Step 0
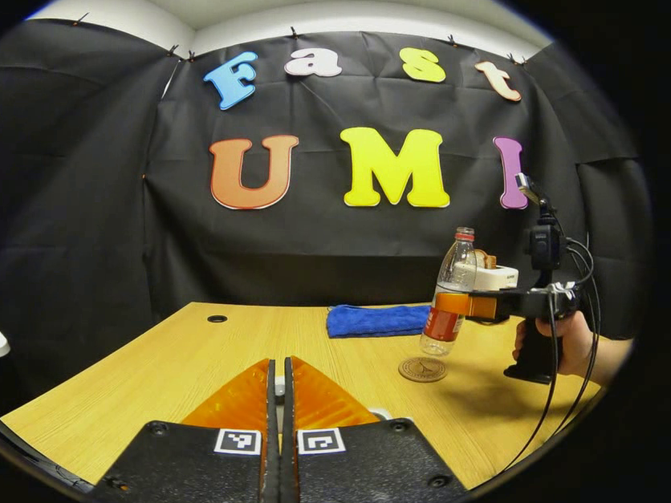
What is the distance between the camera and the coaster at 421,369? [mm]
In this image, the depth of the coaster at 421,369 is roughly 382 mm.
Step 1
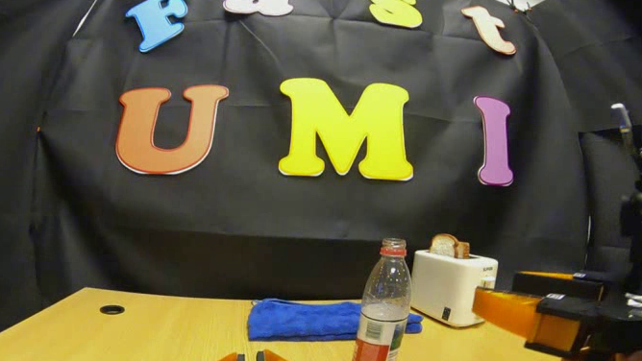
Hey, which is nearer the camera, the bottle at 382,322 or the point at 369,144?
Between the bottle at 382,322 and the point at 369,144, the one more in the foreground is the bottle at 382,322.
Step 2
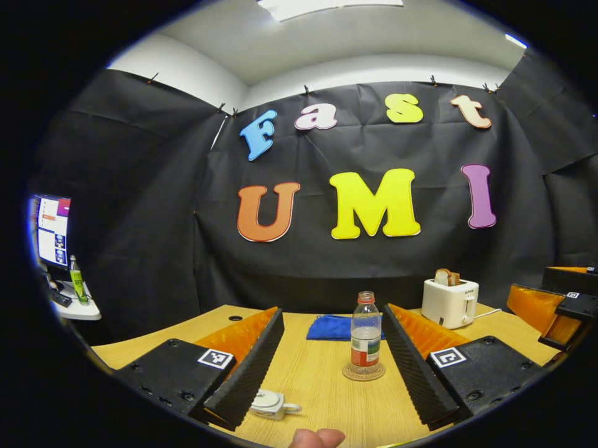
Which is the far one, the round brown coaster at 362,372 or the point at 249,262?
Of the round brown coaster at 362,372 and the point at 249,262, the one with the larger depth is the point at 249,262.
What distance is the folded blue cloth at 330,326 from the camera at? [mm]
Along the camera's viewing axis, the folded blue cloth at 330,326 is 523 mm out.
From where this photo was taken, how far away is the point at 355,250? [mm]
In camera coordinates, the point at 355,250 has a depth of 682 mm.
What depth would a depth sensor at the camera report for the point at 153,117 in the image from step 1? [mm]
The point at 153,117 in the image from step 1 lies at roughly 691 mm from the camera.
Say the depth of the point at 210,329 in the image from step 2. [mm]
The photo places the point at 210,329 in the image from step 2 at a depth of 493 mm.
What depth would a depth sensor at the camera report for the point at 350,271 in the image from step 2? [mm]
Relative to the camera, the point at 350,271 in the image from step 2 sits at a depth of 667 mm.
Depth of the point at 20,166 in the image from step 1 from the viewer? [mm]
Seen from the camera, the point at 20,166 in the image from step 1 lies at a depth of 498 mm.
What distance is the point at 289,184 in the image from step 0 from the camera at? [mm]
The range from the camera to the point at 289,184 in the image from step 0 is 737 mm.
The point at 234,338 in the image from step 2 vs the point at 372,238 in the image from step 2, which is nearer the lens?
Out of the point at 234,338 in the image from step 2 and the point at 372,238 in the image from step 2, closest to the camera is the point at 234,338 in the image from step 2.
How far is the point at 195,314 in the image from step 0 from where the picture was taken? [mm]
The depth of the point at 195,314 in the image from step 0 is 570 mm.
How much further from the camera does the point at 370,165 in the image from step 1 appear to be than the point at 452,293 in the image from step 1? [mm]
The distance from the camera to the point at 370,165 in the image from step 1 exceeds that to the point at 452,293 in the image from step 1 by 207 mm.
